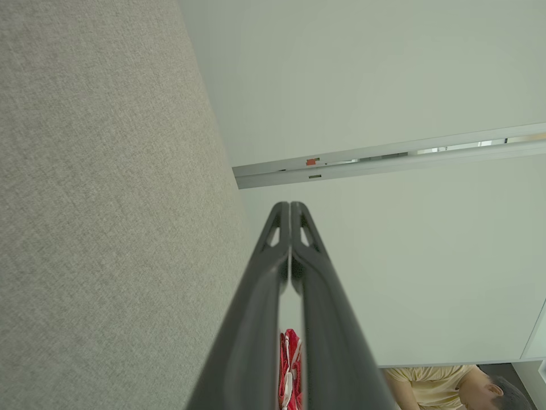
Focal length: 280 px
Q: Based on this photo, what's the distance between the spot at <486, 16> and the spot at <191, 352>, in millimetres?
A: I get 776 millimetres.
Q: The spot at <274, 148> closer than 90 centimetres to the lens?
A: Yes.
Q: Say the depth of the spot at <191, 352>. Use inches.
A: That's 10.4 inches.
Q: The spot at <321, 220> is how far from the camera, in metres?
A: 0.835 metres, roughly.
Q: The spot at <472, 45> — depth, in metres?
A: It's roughly 0.556 metres from the lens.
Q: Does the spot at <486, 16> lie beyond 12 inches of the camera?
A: Yes.
